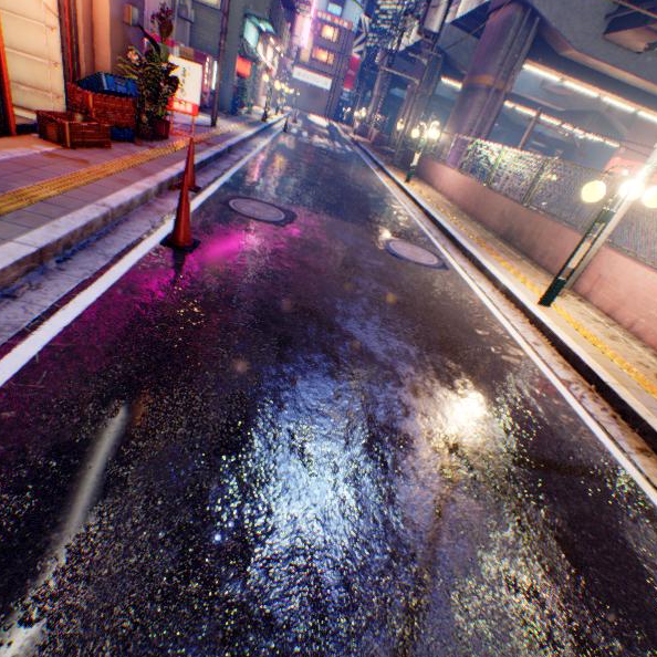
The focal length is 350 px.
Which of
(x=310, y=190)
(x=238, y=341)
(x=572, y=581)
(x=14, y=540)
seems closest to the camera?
(x=14, y=540)

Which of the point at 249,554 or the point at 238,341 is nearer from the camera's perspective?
the point at 249,554

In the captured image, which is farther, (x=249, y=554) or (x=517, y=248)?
(x=517, y=248)

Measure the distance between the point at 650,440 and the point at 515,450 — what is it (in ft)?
5.94

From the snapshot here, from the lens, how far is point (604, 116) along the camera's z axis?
31.0m

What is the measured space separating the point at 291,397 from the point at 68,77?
25.6ft

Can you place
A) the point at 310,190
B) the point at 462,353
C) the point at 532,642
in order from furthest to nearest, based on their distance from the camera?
the point at 310,190
the point at 462,353
the point at 532,642

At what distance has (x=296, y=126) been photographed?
89.8 feet

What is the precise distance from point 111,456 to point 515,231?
1055cm

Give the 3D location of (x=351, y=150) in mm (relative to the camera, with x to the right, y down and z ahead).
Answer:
(1490, -11690, 23248)

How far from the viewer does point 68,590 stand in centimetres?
150

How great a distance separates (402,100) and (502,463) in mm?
83644

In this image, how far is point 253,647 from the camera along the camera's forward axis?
1526 mm

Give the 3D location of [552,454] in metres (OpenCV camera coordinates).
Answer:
(2.02, 1.13, 3.21)

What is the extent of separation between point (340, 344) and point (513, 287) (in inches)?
178

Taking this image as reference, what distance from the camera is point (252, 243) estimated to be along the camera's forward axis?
525 cm

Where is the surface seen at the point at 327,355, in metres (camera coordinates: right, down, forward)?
(-0.01, 0.26, 3.46)

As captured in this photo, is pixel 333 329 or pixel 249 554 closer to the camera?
pixel 249 554

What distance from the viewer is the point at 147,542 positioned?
5.68 feet

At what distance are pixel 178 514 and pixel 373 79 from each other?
270ft

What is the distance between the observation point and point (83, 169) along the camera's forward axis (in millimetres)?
5172

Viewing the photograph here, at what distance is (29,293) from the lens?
2.93m

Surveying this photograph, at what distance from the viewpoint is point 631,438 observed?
149 inches
